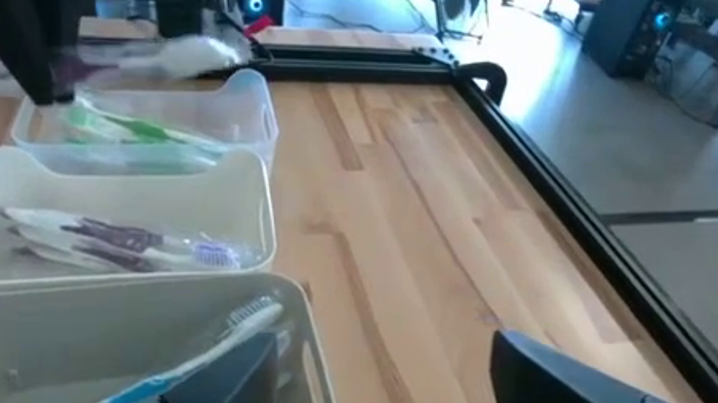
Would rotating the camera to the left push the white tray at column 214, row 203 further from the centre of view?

no

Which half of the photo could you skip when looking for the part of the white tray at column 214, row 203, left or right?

right

